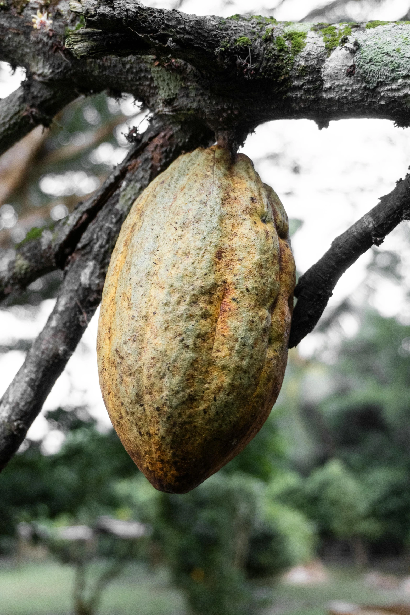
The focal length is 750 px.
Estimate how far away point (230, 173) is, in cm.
42.2
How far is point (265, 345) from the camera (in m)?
0.382
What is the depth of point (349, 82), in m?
0.401
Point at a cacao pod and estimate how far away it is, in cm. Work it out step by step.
Location: (195, 318)
Edge pixels: (173, 492), (220, 148)
Span in pixels = √((220 - 173)² + (492 - 148)²) = 347 px
Real span ≈ 17.5 cm
Distance = focal length × real span / span in pixels = 750 × 17.5 / 347 = 37.8 cm
